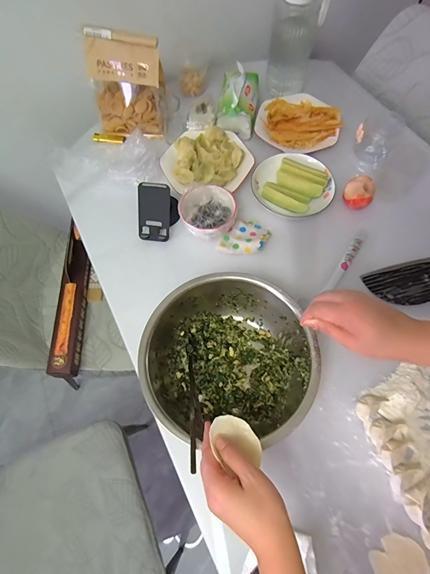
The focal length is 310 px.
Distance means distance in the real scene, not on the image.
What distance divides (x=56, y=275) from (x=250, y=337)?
27.74 inches

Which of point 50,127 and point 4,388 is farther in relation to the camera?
point 4,388

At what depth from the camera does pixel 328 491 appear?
0.485m

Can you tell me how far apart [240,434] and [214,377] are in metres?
0.154

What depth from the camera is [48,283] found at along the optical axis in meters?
0.963

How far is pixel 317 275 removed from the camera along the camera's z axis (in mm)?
633

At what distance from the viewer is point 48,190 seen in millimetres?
1026

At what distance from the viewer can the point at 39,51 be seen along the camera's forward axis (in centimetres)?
81.5

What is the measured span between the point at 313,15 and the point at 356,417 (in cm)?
87.1

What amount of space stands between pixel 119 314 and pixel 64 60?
729 mm

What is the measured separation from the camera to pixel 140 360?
18.57 inches

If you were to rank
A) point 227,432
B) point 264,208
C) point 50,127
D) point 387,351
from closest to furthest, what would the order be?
point 387,351 < point 227,432 < point 264,208 < point 50,127

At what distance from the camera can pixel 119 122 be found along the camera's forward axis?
0.787 m

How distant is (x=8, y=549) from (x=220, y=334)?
688 mm

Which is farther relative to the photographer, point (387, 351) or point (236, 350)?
point (236, 350)

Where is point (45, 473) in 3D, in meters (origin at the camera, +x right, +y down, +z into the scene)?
(-0.405, 0.447, 0.748)

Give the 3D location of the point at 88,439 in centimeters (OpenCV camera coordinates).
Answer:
(-32.0, 38.4, 78.9)

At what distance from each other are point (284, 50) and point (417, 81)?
1.238ft

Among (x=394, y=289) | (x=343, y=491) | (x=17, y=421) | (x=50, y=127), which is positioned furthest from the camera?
(x=17, y=421)

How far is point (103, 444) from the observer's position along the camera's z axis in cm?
79.3

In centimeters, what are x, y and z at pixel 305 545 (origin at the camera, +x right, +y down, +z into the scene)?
(13.0, 37.2, 44.9)

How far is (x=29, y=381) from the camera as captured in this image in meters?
1.422

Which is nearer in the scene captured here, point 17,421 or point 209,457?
point 209,457
